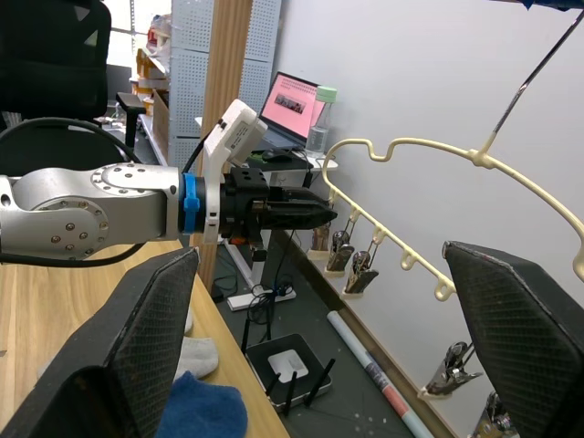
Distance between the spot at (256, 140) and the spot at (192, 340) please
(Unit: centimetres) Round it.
About 30 centimetres.
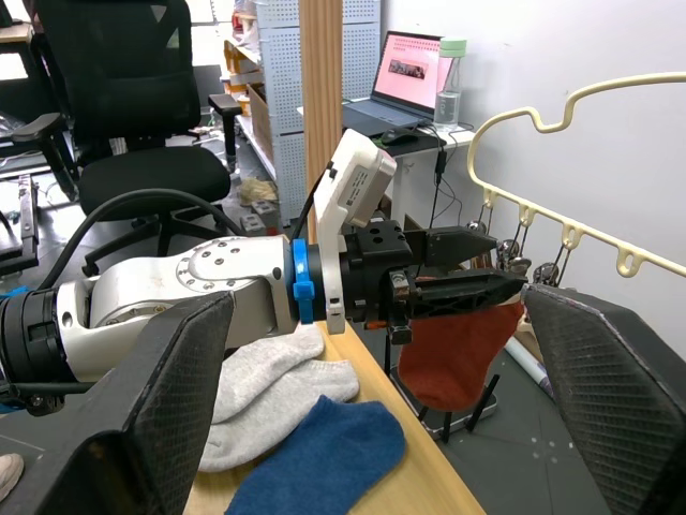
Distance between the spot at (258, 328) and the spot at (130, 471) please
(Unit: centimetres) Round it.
About 18 centimetres.
